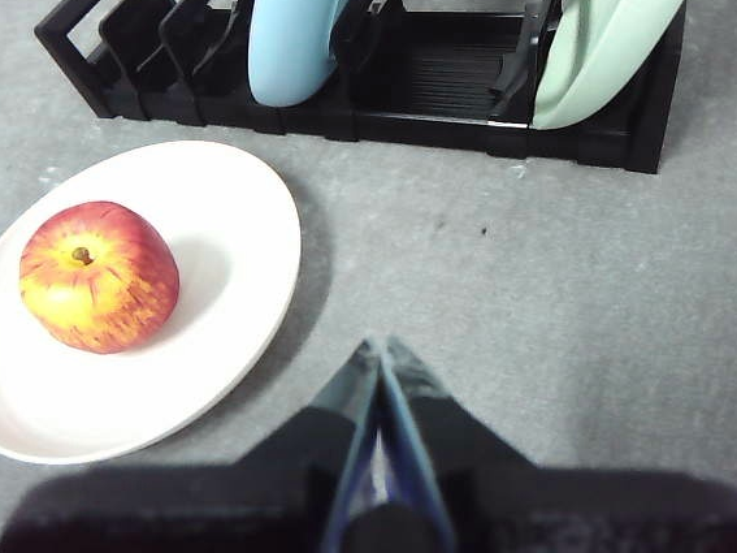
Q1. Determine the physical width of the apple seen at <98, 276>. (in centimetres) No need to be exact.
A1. 8 cm

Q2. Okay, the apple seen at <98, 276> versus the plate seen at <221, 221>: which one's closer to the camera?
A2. the apple

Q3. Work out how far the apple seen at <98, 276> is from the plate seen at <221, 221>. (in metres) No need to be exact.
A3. 0.10 m

